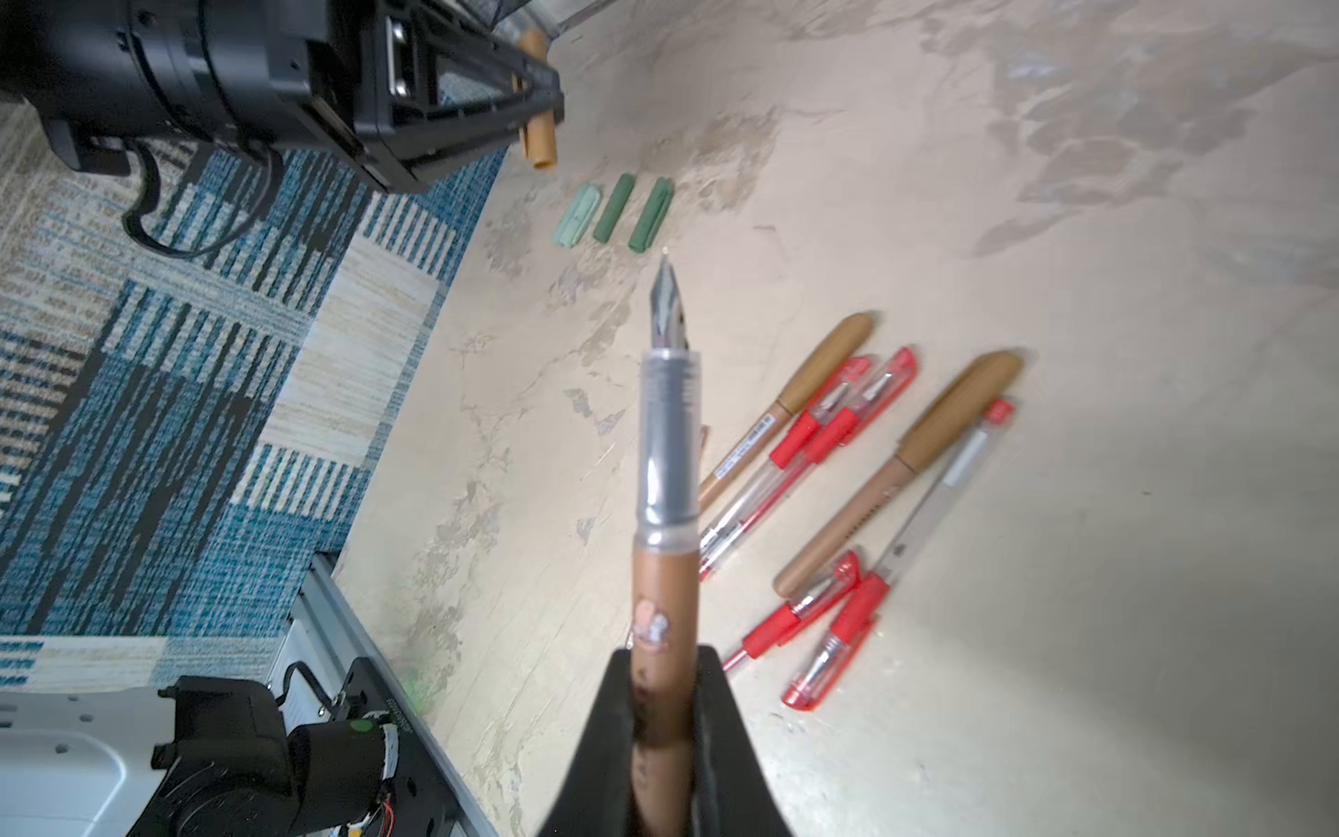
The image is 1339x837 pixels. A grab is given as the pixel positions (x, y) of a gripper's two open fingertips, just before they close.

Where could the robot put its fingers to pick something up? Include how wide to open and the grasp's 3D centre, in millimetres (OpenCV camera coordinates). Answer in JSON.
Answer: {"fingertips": [[790, 500], [944, 633]], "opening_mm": 80, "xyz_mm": [87, 61, 210]}

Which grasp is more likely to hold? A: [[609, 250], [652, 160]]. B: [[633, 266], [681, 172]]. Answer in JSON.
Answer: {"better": "B", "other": "misses"}

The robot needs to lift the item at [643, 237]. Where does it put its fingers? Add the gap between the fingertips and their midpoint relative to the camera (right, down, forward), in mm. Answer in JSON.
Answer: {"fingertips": [[629, 267], [676, 170]], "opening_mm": 82, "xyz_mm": [-7, -145, 376]}

